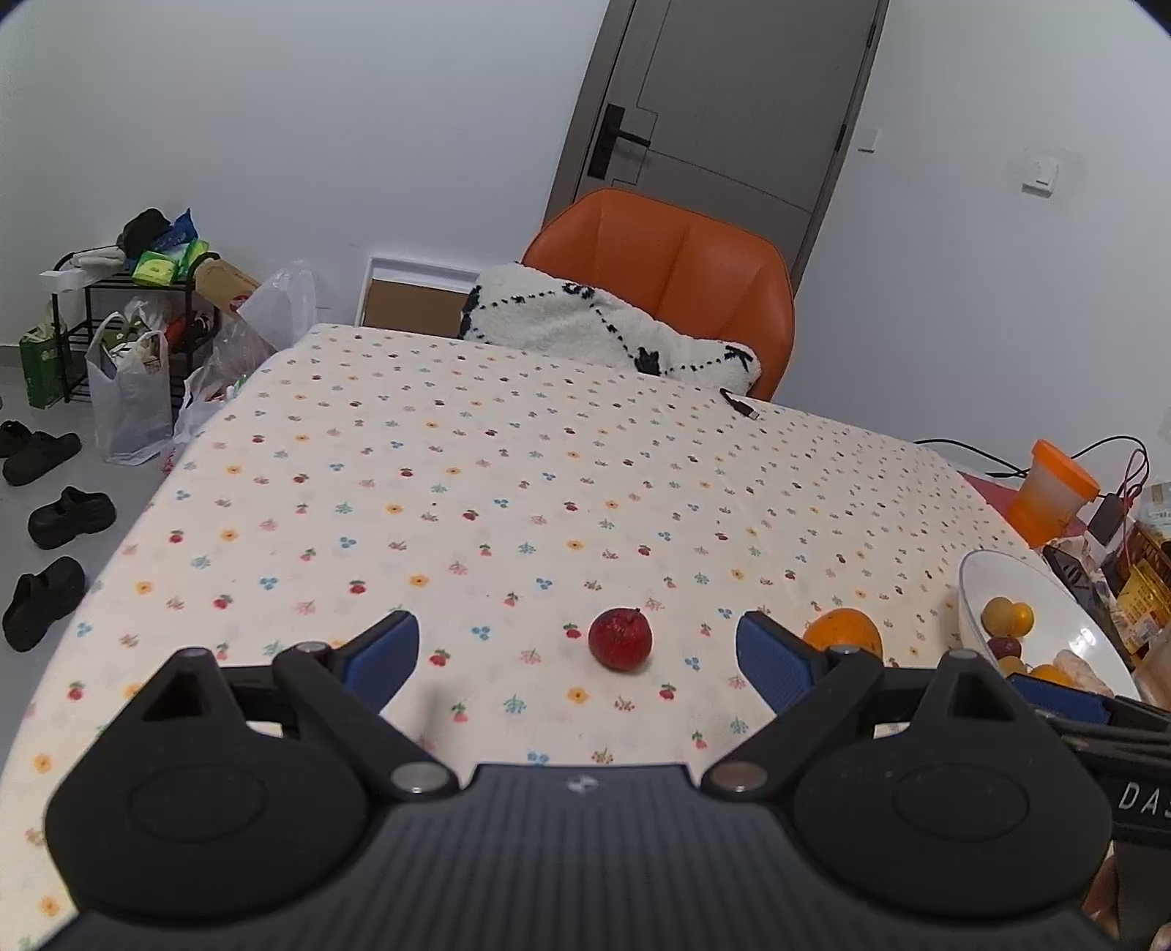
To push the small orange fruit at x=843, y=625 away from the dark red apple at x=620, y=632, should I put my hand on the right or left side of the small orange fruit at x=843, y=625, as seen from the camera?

left

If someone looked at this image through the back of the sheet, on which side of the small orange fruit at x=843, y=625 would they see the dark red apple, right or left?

right

